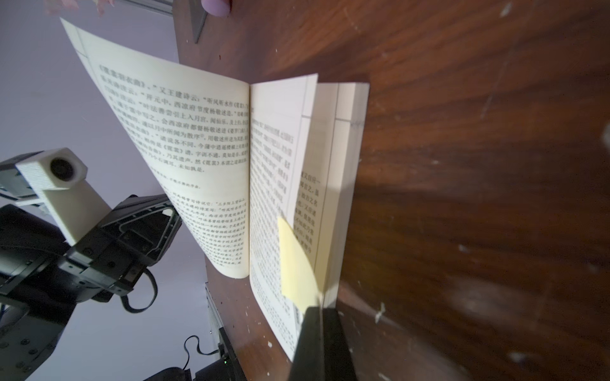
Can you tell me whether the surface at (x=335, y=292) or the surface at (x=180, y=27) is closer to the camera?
the surface at (x=335, y=292)
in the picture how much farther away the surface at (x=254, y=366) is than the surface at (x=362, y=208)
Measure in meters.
0.186 m
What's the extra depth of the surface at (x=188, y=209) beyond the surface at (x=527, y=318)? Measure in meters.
0.118 m
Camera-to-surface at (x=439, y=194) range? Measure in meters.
0.075 m
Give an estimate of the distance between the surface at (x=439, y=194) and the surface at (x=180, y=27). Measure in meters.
0.634 m
